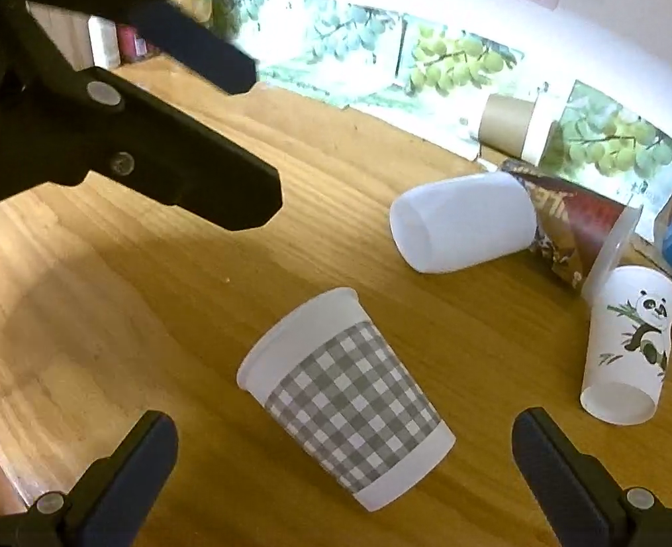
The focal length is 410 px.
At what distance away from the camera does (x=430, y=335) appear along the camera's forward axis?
243 millimetres

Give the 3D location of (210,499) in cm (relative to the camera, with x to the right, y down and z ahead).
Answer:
(-6.2, 10.8, 17.0)

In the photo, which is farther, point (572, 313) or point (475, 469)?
point (572, 313)

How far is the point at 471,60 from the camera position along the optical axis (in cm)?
39.8

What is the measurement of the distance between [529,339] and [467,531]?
0.132 meters

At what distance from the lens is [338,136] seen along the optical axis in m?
0.381

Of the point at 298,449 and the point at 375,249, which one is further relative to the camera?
the point at 375,249

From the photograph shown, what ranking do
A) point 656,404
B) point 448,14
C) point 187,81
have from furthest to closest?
point 187,81 > point 448,14 > point 656,404

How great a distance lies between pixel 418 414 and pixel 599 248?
170 millimetres

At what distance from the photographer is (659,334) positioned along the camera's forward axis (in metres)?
0.184

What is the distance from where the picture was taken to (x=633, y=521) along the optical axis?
2.05 inches

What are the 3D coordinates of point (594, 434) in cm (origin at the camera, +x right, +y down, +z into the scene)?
(16.1, 9.8, 20.3)

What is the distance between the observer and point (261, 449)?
0.190 meters

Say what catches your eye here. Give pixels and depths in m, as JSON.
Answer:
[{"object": "dark red cup", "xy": [579, 232], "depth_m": 0.235}, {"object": "brown cup", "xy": [516, 126], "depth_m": 0.352}, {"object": "panda cup", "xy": [632, 345], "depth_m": 0.185}]

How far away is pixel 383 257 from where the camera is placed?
0.281m

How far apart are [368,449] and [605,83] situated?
16.03 inches

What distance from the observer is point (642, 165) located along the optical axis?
13.21 inches

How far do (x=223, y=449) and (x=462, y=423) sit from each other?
129mm
